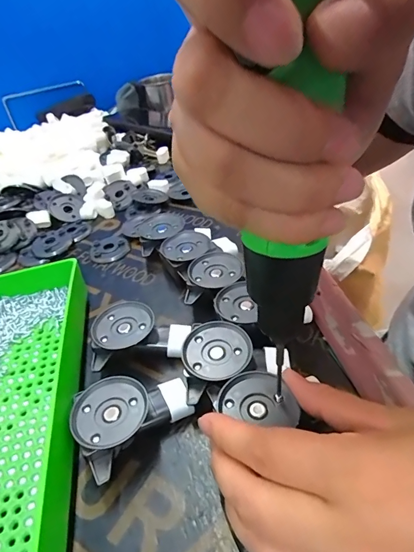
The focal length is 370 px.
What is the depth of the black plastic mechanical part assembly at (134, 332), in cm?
26.4
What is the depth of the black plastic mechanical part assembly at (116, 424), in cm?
21.7
